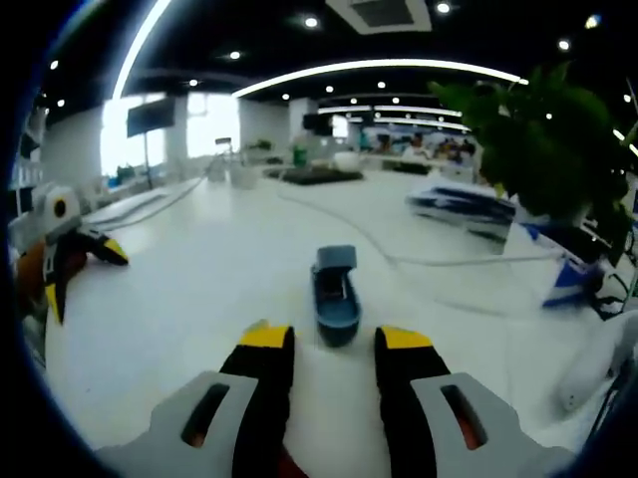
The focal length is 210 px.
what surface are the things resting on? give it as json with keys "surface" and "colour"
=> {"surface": "table", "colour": "white"}
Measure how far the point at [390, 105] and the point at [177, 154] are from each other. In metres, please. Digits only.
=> 5.38
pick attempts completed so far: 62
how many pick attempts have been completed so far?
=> 62 pick attempts have been completed so far.
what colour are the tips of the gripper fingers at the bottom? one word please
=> yellow
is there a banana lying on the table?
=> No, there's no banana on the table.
